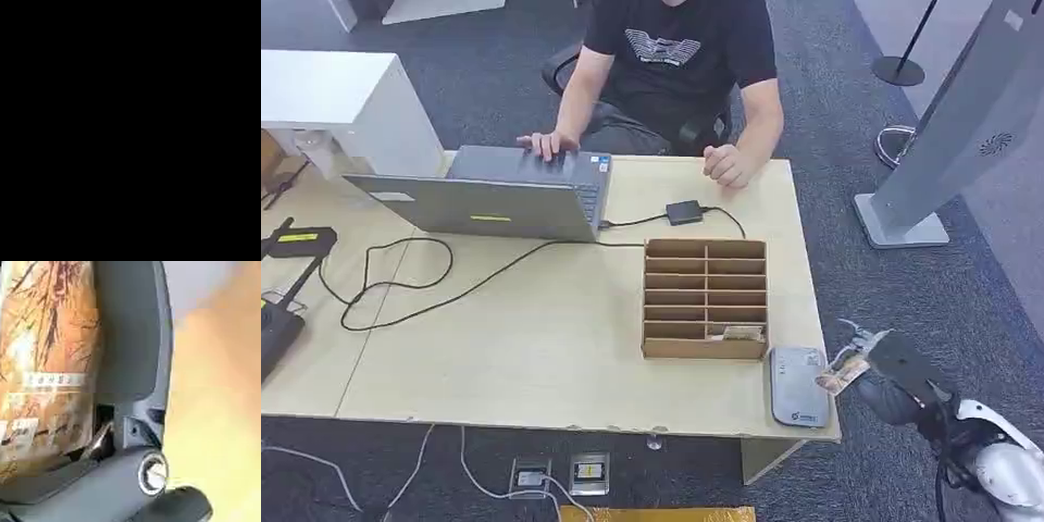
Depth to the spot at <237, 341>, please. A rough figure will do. 11in
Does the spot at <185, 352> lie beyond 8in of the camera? yes
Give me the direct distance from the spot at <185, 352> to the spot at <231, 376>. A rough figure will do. 1in
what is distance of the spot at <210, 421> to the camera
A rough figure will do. 12in
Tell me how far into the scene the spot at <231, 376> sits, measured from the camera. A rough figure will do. 12in
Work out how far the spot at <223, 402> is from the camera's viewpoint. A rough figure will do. 12in
